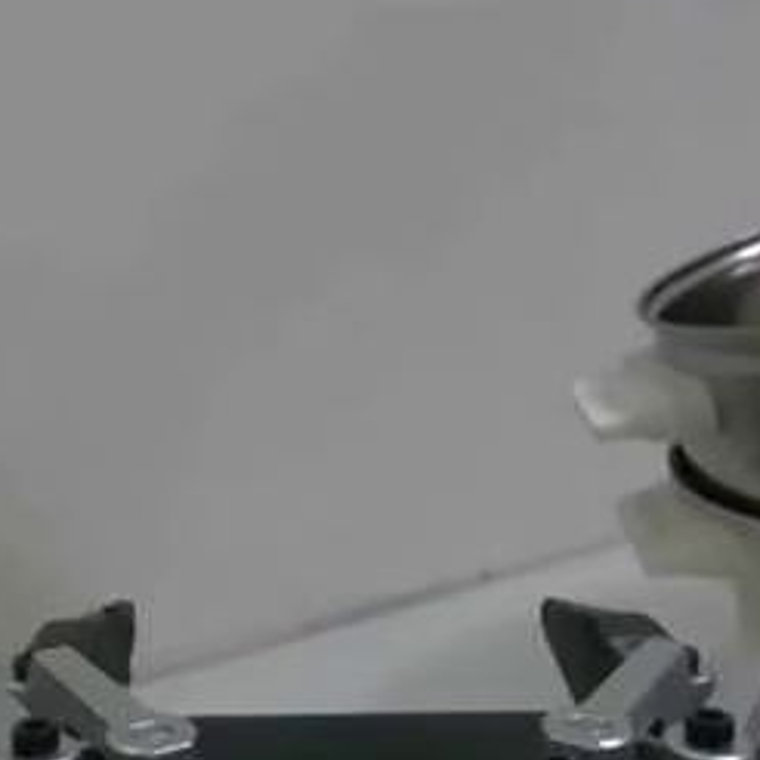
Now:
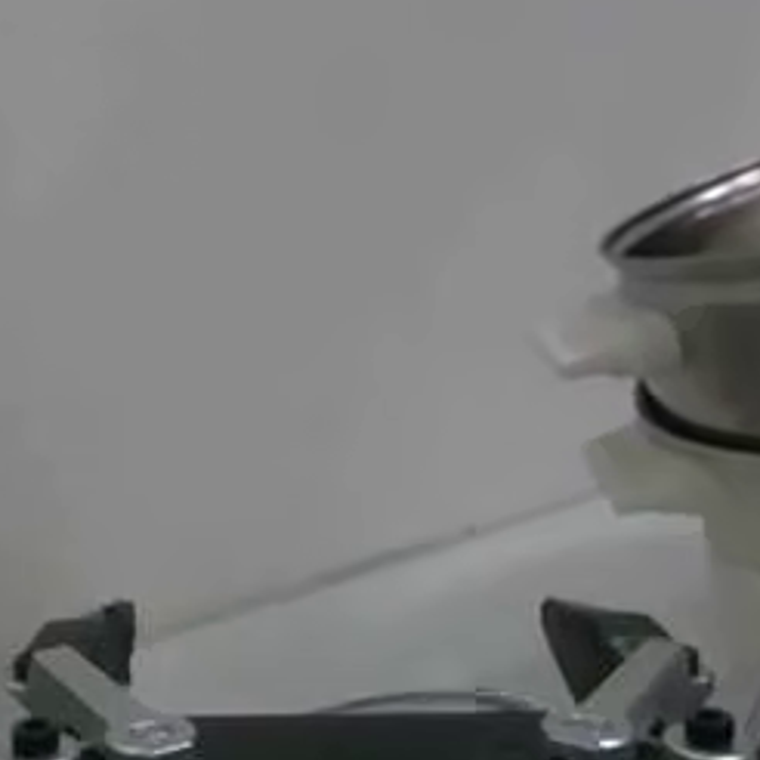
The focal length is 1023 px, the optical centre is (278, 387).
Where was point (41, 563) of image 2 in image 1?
[73, 589]
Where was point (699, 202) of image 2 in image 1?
[739, 258]
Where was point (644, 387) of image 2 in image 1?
[679, 450]
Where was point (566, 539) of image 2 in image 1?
[597, 585]
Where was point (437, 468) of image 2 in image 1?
[468, 508]
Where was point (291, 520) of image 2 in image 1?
[322, 555]
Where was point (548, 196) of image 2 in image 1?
[587, 241]
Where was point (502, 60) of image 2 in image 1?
[544, 105]
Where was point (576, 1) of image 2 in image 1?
[620, 49]
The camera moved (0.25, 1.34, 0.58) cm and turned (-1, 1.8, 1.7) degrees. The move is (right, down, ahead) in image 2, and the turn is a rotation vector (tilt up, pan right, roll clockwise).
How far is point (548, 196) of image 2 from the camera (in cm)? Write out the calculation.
In image 1: (587, 241)
Lens distortion: small
Corrected for the turn = (587, 241) rotated by (1, -1.8, -1.7) degrees = (548, 216)
Shift in y = 216 − 196 = 20 px
Pixels from centre = 216 − 387 = -171 px
Depth = (focal length × move down − pixels from centre × move ahead) / shift = (1023 × 1.34 − (-171) × 0.58) / 20 = (1370.82 − (-99.18)) / 20 = 1470 / 20 = 73.5 cm
